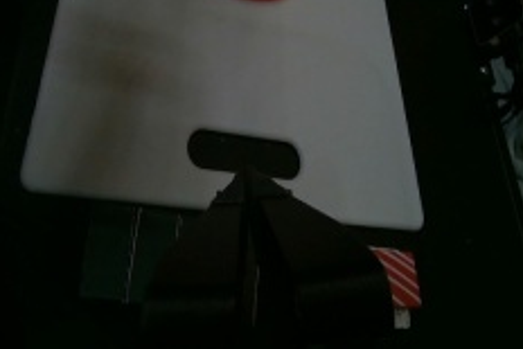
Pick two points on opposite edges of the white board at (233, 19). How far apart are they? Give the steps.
Real size ≈ 27.4 cm
Opposite edges: (60, 2), (392, 36)
Apparent size = √((392 − 60)² + (36 − 2)²) = 334 px
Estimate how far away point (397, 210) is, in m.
0.266
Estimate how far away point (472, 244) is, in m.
0.274
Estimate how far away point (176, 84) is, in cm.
25.3
